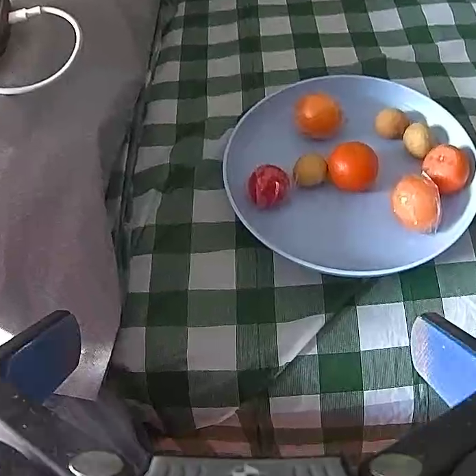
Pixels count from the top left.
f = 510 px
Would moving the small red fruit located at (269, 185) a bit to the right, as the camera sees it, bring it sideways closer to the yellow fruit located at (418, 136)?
yes
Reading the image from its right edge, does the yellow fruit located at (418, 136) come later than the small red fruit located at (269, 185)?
no
